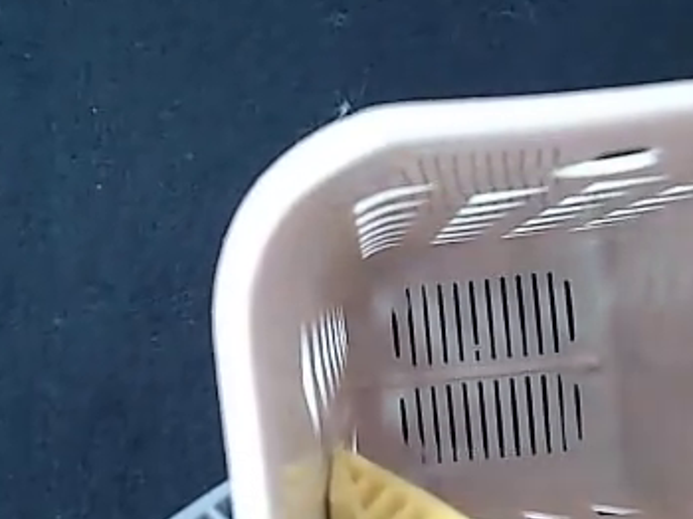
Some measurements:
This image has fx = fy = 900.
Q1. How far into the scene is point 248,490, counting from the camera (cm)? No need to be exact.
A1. I'd say 9 cm.

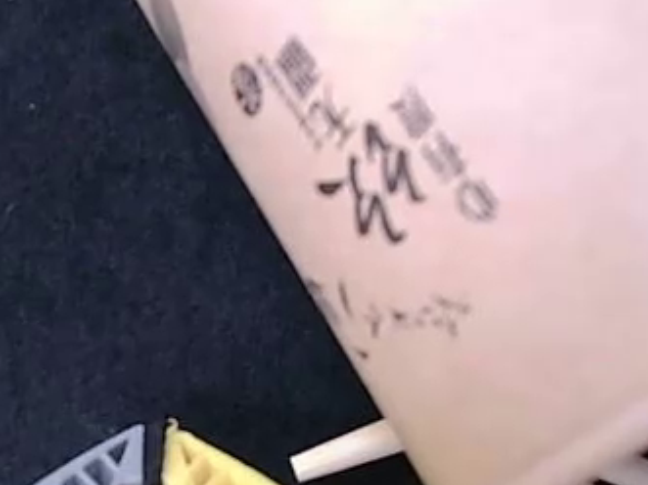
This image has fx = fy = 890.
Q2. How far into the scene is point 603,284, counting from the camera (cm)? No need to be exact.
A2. I'd say 8 cm.

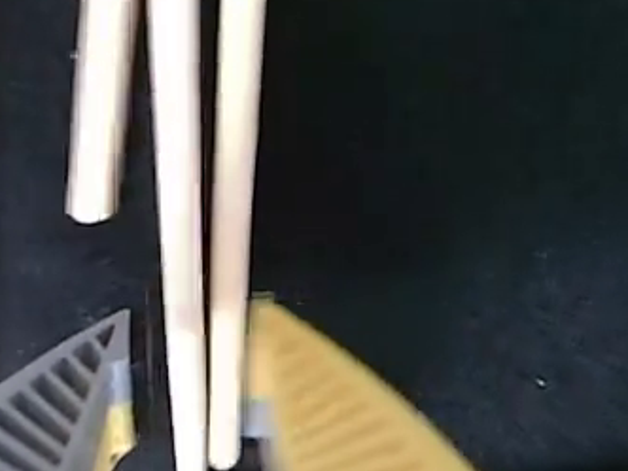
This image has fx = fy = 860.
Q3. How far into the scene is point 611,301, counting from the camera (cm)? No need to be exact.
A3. I'd say 15 cm.

